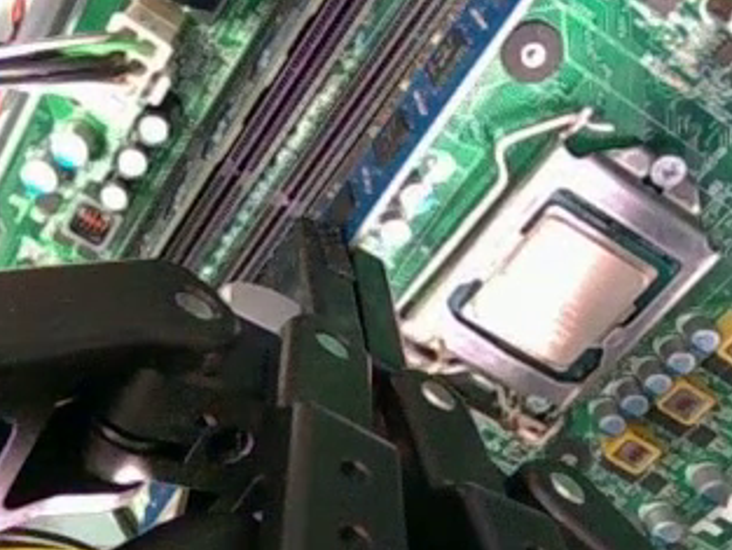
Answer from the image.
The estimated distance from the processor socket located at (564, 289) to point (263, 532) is fourteen centimetres.
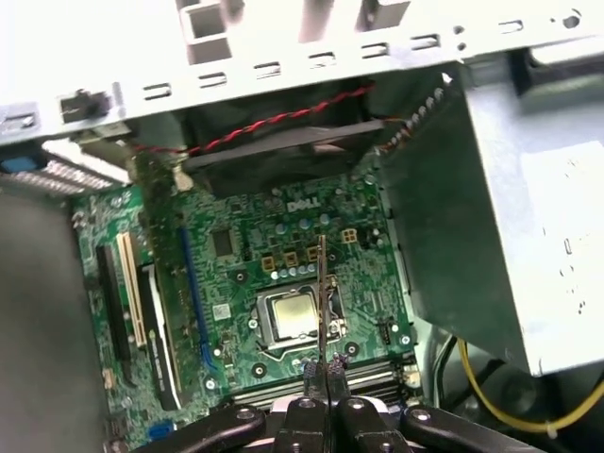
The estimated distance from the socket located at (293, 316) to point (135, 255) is thirteen centimetres.
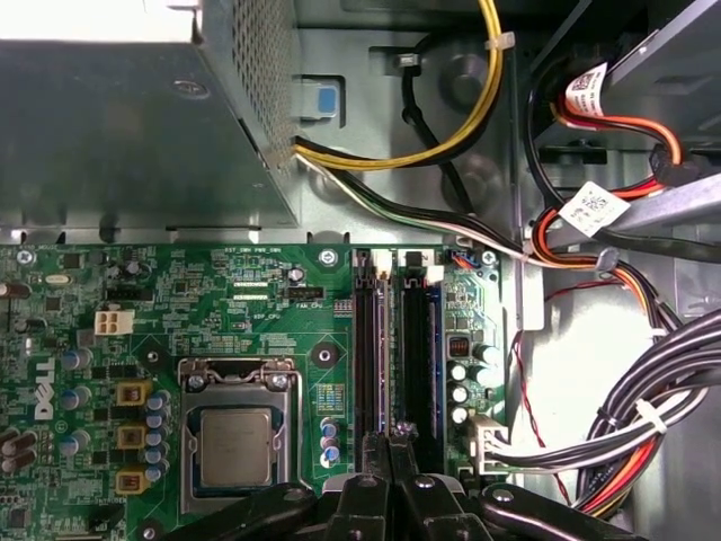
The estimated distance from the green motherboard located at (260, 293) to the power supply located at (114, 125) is twelve centimetres.
